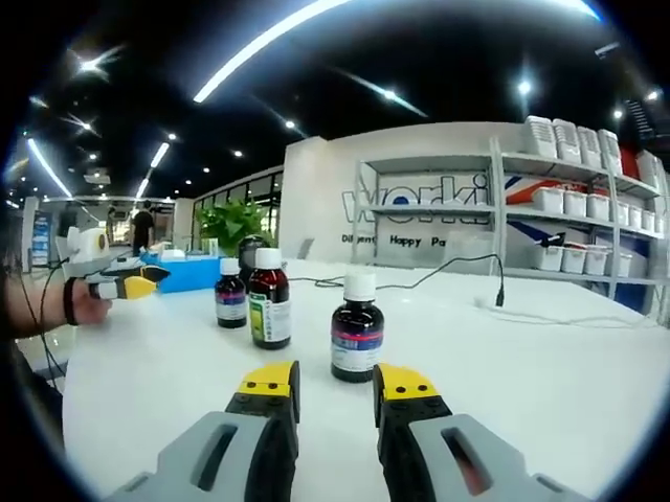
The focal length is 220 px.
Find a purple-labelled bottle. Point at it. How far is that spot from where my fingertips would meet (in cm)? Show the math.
Where the fingertips would meet: pixel (363, 348), depth ≈ 12.8 cm
Purple-labelled bottle: pixel (357, 331), depth ≈ 17.8 cm
Forward = object depth − fingertip depth = 17.8 − 12.8 = 5.0 cm
Right of the fingertips ≈ -0.1 cm
Down from the fingertips ≈ 0.5 cm
Distance = √(forward² + right² + down²) = √(5.0² + (-0.1)² + 0.5²) = 5.0 cm
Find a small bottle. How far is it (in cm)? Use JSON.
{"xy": [230, 296], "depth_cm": 28.2}
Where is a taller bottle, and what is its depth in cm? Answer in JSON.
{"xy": [269, 299], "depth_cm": 22.6}
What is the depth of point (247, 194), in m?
4.721
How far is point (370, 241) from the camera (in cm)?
289.9
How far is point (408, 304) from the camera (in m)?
0.439
